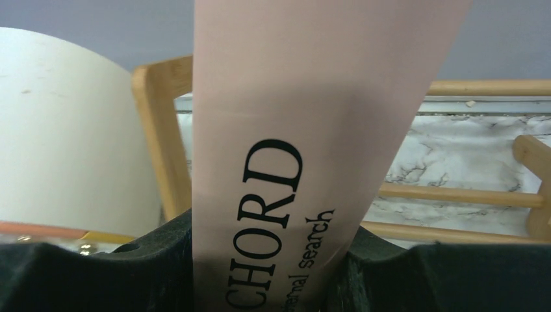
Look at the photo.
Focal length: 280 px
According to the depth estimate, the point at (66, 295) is 39 mm from the camera.
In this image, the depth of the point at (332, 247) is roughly 76 mm.
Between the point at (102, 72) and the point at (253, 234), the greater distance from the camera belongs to the point at (102, 72).
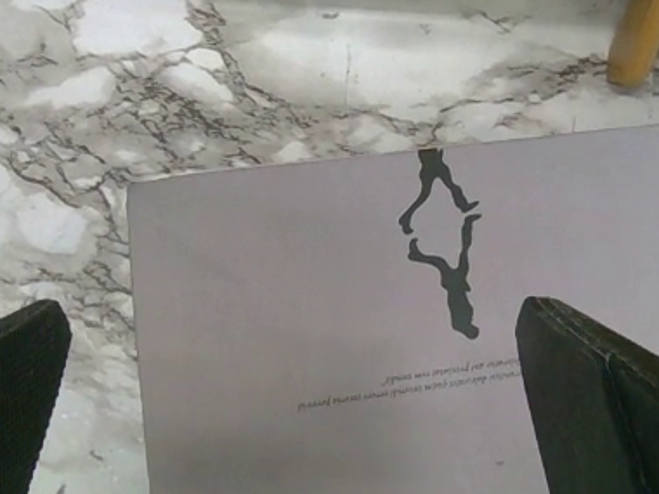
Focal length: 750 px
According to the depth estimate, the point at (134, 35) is 347 mm from the camera.
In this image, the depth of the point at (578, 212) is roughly 226 mm.
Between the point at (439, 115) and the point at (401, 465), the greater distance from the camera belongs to the point at (439, 115).
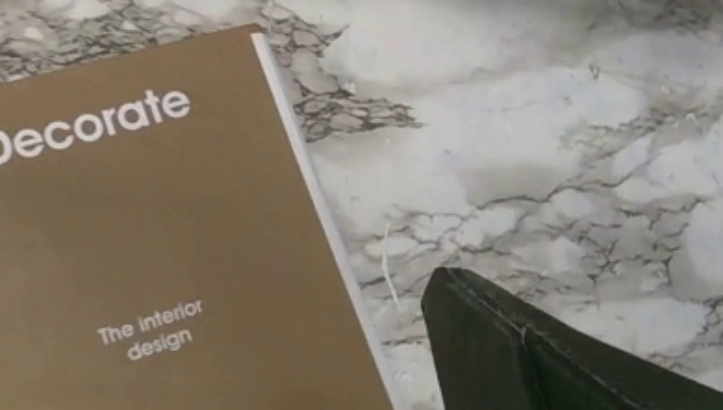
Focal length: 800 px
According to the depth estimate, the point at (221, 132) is 305 mm from the camera.
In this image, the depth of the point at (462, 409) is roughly 136 mm.
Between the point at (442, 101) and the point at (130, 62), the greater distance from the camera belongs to the point at (442, 101).
